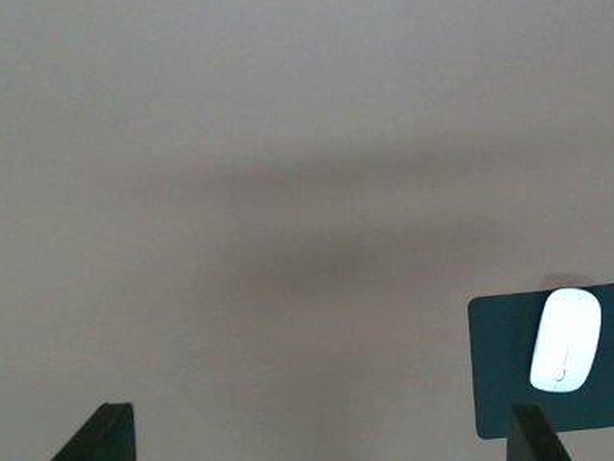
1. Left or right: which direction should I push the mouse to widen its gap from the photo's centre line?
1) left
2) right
2
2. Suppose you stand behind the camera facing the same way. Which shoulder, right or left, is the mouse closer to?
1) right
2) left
1
